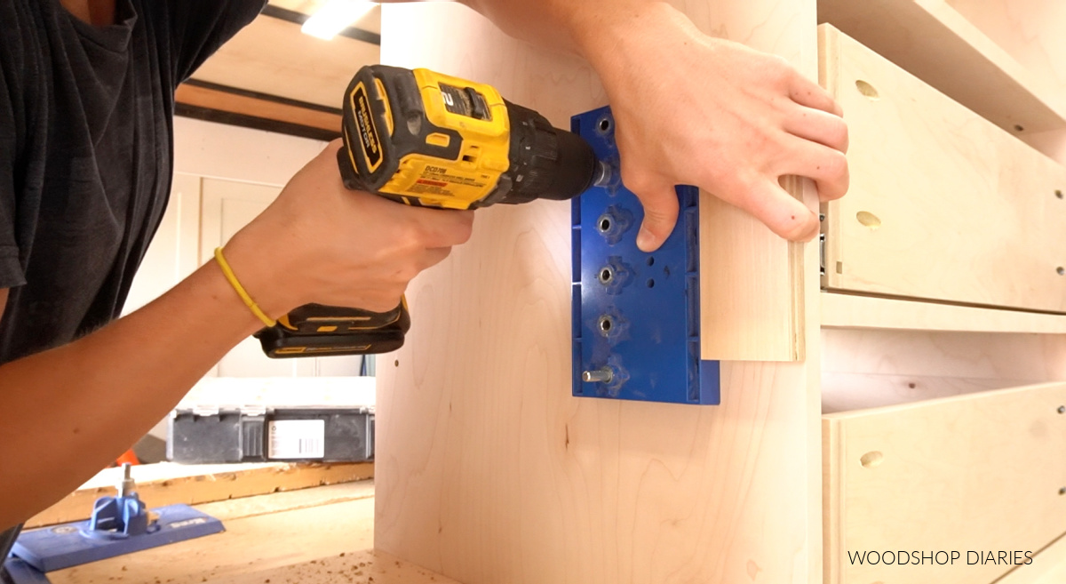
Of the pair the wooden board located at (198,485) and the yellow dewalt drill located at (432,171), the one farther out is the wooden board.
